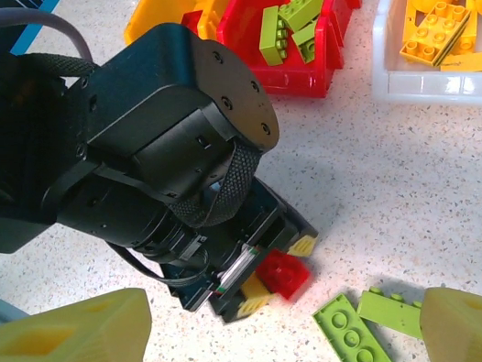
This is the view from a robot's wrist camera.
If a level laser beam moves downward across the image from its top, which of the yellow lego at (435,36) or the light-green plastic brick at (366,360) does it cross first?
The yellow lego
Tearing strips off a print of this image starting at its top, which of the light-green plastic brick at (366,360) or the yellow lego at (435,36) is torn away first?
The yellow lego
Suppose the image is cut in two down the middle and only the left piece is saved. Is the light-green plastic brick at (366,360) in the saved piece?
No
